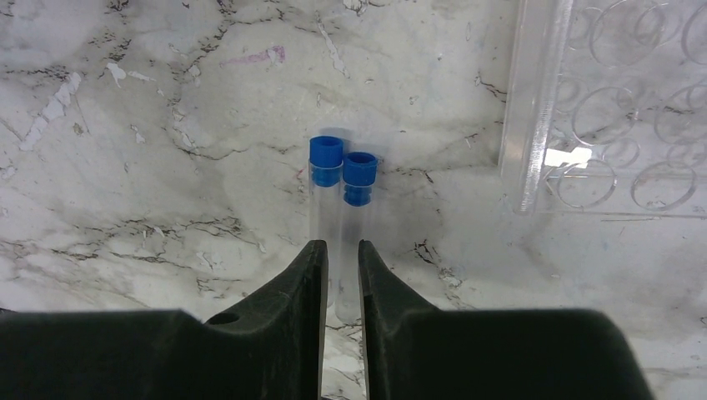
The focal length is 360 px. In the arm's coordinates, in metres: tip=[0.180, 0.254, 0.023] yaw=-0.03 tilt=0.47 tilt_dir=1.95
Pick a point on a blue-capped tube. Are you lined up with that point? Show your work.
Blue-capped tube: pixel (359, 162)
Spot straight below the gripper: (349, 233)
Gap right in the image ≈ 0.006 m
Gap up in the image ≈ 0.036 m
Image right, in the arm's axes = (cos(yaw), sin(yaw)) = (cos(-0.03), sin(-0.03)) = (1.000, -0.030)
Image up, in the arm's axes = (-sin(yaw), cos(yaw)) = (0.030, 1.000)
Move = gap right * image right + gap up * image up = 0.006 * (1.000, -0.030) + 0.036 * (0.030, 1.000) = (0.007, 0.036) m
New position = tip + move = (0.180, 0.254) + (0.007, 0.036) = (0.187, 0.290) m
Length of the move = sqrt(0.007^2 + 0.036^2) = 0.037 m
Lined up (within 0.02 m)? 0.037 >= 0.02, so no
